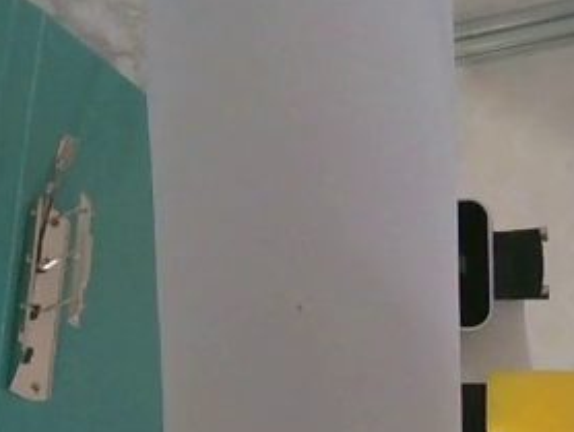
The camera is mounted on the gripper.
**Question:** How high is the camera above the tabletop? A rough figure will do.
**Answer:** approximately 288 millimetres

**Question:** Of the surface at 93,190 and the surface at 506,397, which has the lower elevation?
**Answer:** the surface at 93,190

